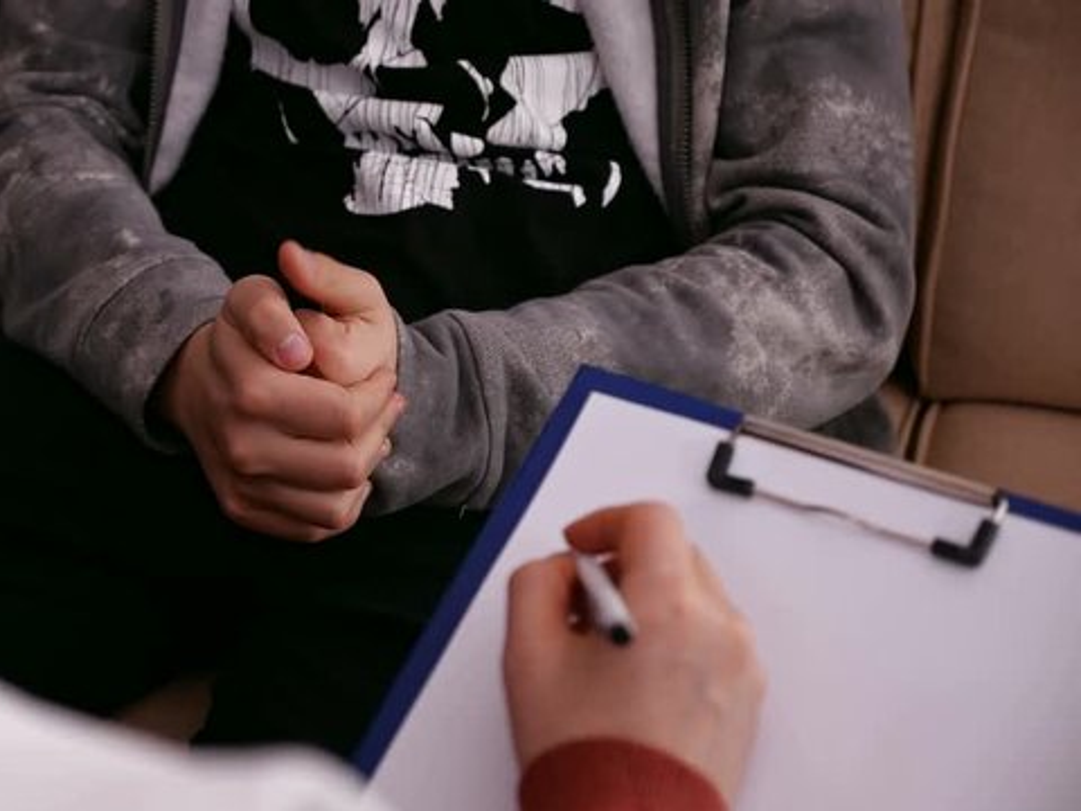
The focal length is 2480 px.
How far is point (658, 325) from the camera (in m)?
1.224
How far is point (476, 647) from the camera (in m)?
0.941
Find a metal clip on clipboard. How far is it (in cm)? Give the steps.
Position in the image: (868, 465)
Opposite edges: (717, 444), (998, 526)
Size in pixels = sqrt((998 - 717)**2 + (526 - 444)**2) = 293 px
Real size ~ 10.9 cm
Distance from the camera = focal length * real size / size in pixels = 2480 * 10.9 / 293 = 92.3 cm
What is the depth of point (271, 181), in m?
1.364
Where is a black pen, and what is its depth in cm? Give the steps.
Position in the image: (604, 600)
Opposite edges: (579, 553), (627, 643)
Size in pixels = sqrt((627 - 579)**2 + (643 - 553)**2) = 102 px
Real size ~ 3.6 cm
Distance from the camera = focal length * real size / size in pixels = 2480 * 3.6 / 102 = 87.5 cm
